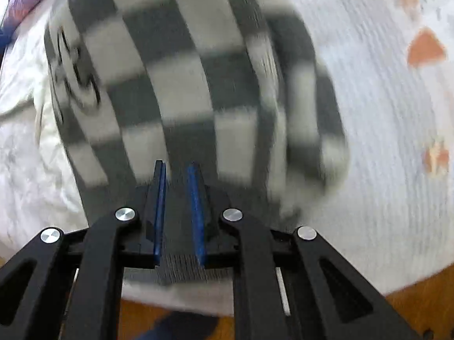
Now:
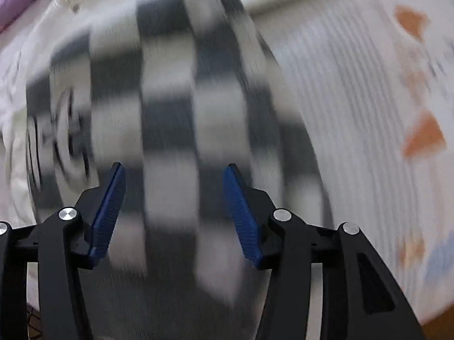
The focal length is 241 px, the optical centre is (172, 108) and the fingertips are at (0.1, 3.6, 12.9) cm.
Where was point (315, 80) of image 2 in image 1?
[318, 2]
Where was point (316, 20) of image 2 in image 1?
out of view
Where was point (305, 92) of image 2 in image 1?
[311, 12]
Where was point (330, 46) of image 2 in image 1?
out of view
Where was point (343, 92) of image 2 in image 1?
[344, 10]
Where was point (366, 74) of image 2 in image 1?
out of view
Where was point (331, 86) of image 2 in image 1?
[332, 6]
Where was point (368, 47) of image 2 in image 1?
out of view
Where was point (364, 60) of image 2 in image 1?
out of view
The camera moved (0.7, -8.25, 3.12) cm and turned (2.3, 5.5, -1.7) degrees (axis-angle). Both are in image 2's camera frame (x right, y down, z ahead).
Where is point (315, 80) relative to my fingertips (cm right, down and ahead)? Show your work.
Same point in image 1: (318, 2)
Lens distortion: too large to triangulate
Depth by eye ≈ 21.8 cm
Right of the camera ≈ 14.8 cm
Down from the camera ≈ -2.8 cm
From the fingertips = (right, down, depth) − fingertips = (14.8, -2.8, 21.8) − (0.1, 3.6, 12.9) = (14.7, -6.4, 8.9) cm
Between the fingers? no
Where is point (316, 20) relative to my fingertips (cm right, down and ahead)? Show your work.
Same point in image 1: out of view, so can't triangulate
Depth by eye ≈ 22.7 cm
Right of the camera ≈ 16.4 cm
Down from the camera ≈ -10.0 cm
From the fingertips = (right, down, depth) − fingertips = (16.4, -10.0, 22.7) − (0.1, 3.6, 12.9) = (16.3, -13.6, 9.8) cm
Between the fingers? no
